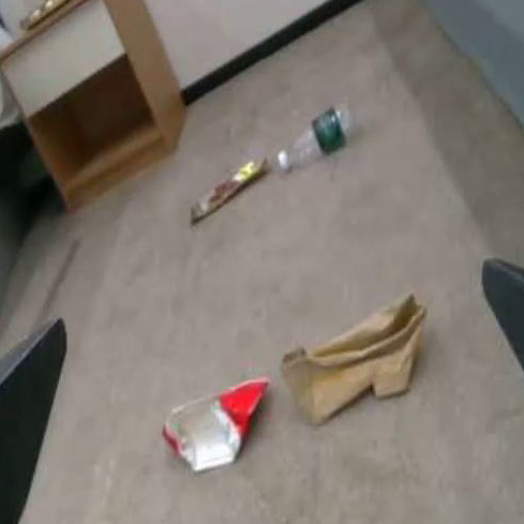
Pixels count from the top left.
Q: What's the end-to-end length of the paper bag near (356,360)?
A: 0.168 m
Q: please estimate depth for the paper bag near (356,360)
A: 0.663 m
